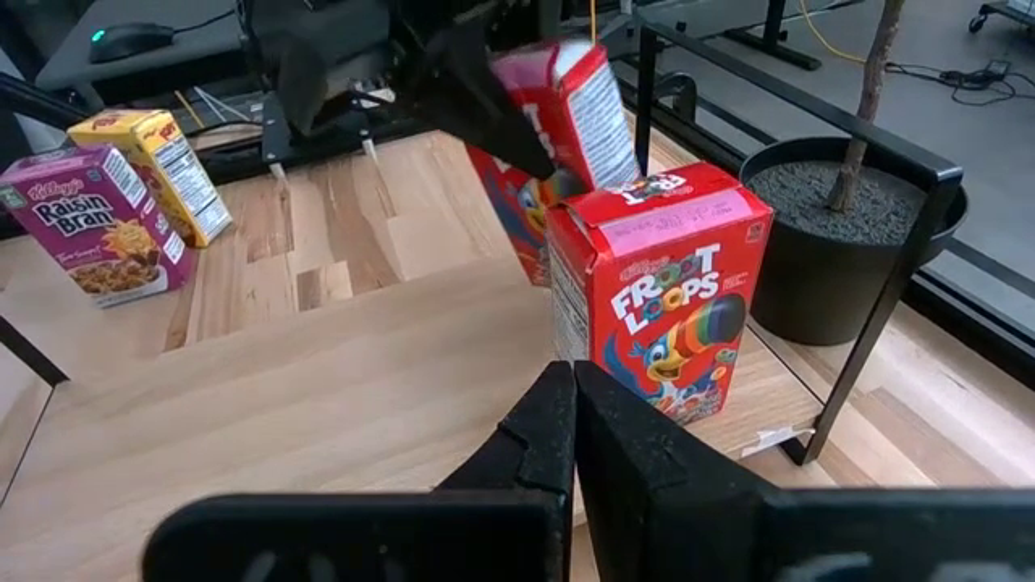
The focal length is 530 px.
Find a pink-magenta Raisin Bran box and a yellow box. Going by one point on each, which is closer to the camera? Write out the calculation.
Pink-magenta Raisin Bran box: pixel (73, 191), depth ~ 38.6 cm
Yellow box: pixel (141, 131), depth ~ 42.7 cm
Comparison: 38.6 < 42.7
Closer: pink-magenta Raisin Bran box
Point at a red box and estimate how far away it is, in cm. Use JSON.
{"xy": [659, 240], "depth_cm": 17.8}
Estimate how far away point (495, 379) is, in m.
0.300
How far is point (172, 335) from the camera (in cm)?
41.6
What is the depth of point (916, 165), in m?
0.174
